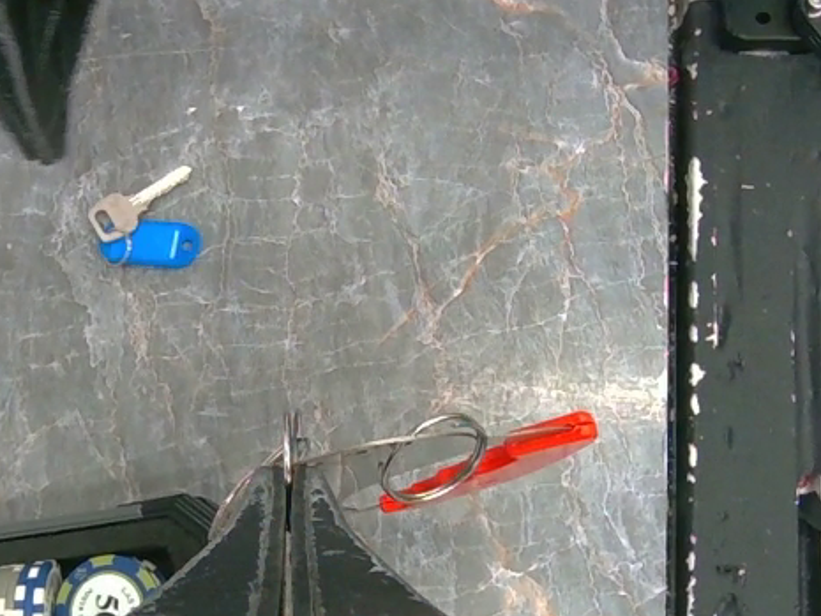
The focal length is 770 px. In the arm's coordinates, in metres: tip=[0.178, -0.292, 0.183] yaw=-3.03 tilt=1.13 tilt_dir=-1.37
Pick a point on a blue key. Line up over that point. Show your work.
Blue key: at (165, 242)
Spot straight below the gripper: (368, 528)
Error right in the picture ≈ -0.088 m
Error up in the picture ≈ 0.130 m
Picture right, in the arm's axes = (cos(yaw), sin(yaw)) = (cos(-3.03), sin(-3.03)) = (-0.994, -0.111)
Picture up, in the arm's axes = (-sin(yaw), cos(yaw)) = (0.111, -0.994)
Move = error right · picture right + error up · picture up = -0.088 · (-0.994, -0.111) + 0.130 · (0.111, -0.994) = (0.102, -0.119) m
Goal = tip + move = (0.178, -0.292) + (0.102, -0.119) = (0.280, -0.411) m
Distance to move = √(0.102² + (-0.119)²) = 0.157 m
Lined up before the move (within 0.02 m)? 0.157 ≥ 0.02, so no
